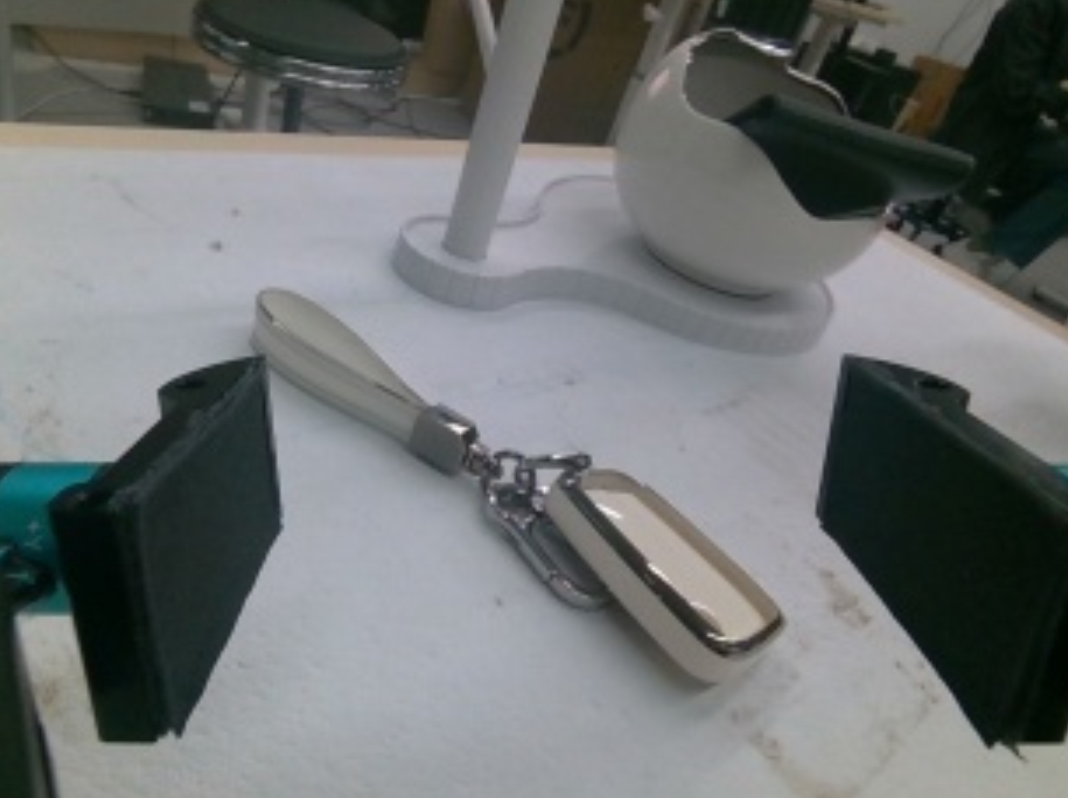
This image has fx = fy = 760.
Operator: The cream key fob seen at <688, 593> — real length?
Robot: approx. 66mm
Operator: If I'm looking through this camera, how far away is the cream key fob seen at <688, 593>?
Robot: approx. 191mm
